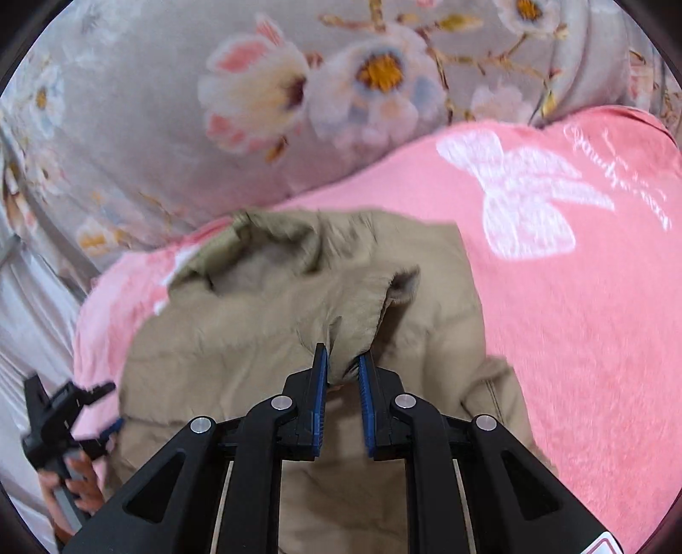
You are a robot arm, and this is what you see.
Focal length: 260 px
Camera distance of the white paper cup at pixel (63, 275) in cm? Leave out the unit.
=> Not visible.
Where in the image do you see the pink blanket, and how far from the camera (in cm)?
=> (383, 181), 36.9 cm
